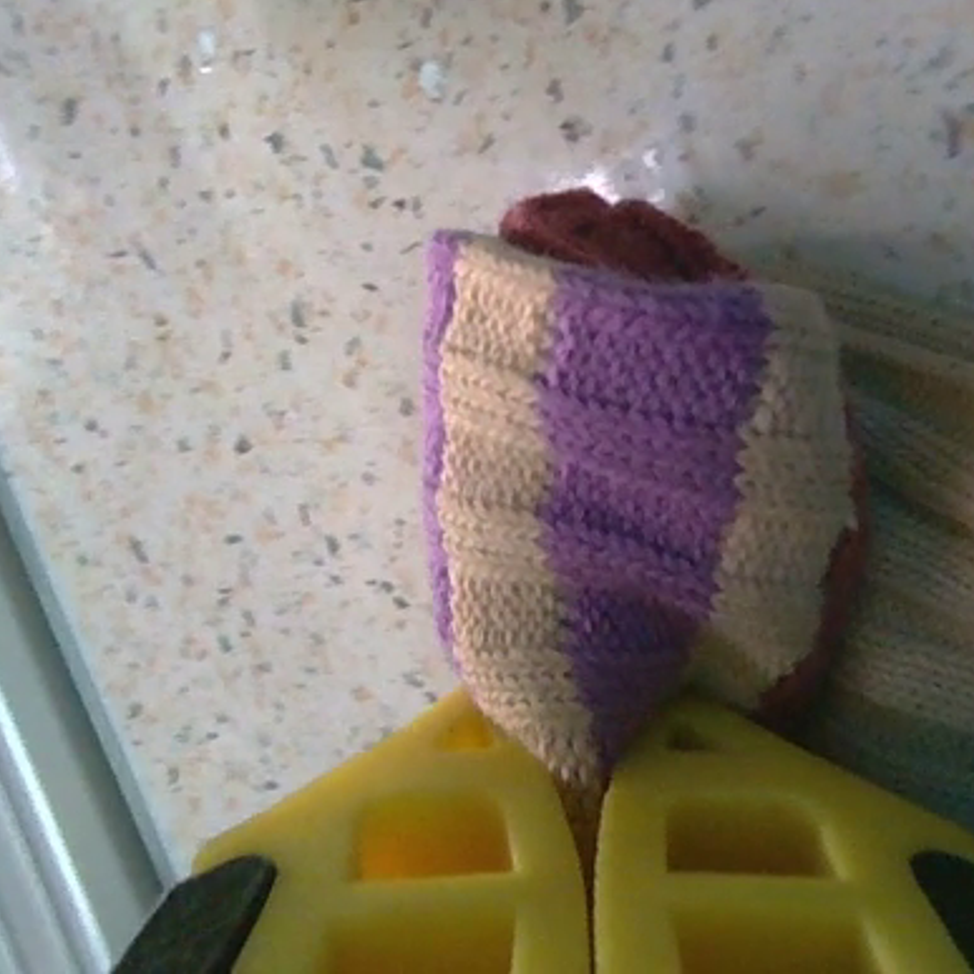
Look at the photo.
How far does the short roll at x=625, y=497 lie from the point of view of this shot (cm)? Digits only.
7.2
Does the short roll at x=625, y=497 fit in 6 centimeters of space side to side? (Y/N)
Y
